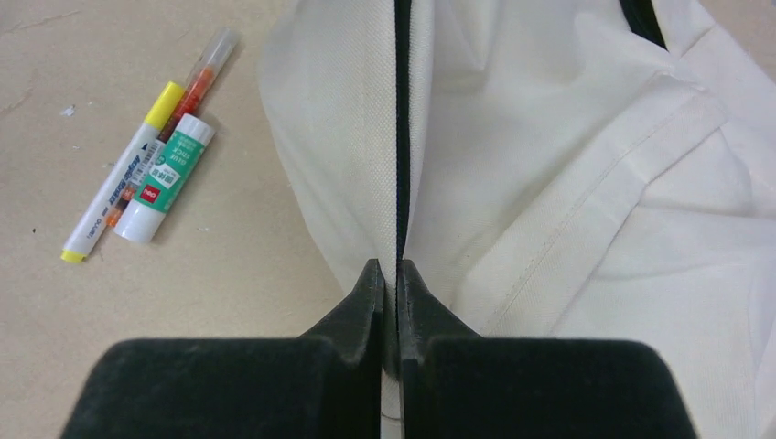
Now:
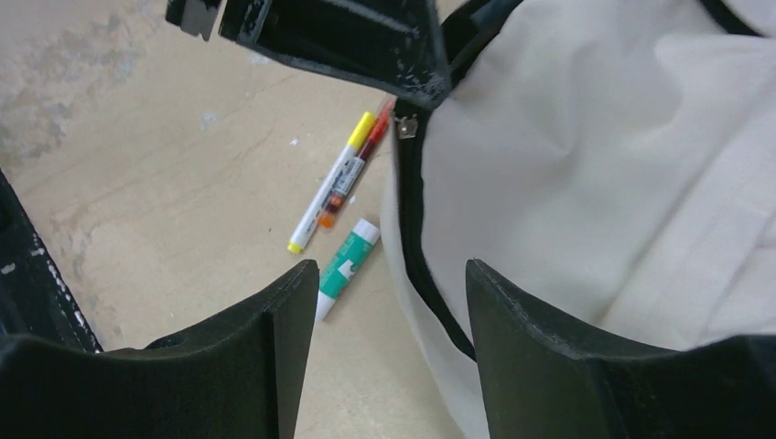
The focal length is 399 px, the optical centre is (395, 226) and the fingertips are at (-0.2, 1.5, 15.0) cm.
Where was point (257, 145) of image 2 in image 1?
[9, 112]
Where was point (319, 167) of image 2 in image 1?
[107, 149]
